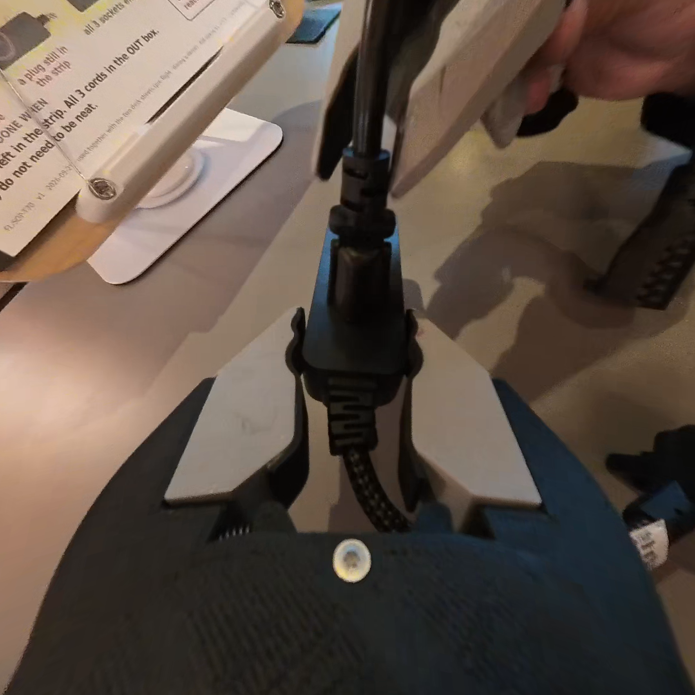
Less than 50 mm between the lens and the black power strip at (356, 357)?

no

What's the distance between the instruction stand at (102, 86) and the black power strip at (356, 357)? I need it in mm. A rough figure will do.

227 mm

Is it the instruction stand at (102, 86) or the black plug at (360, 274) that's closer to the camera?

the black plug

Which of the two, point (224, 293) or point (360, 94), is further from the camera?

point (224, 293)

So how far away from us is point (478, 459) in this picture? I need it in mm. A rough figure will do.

70 mm

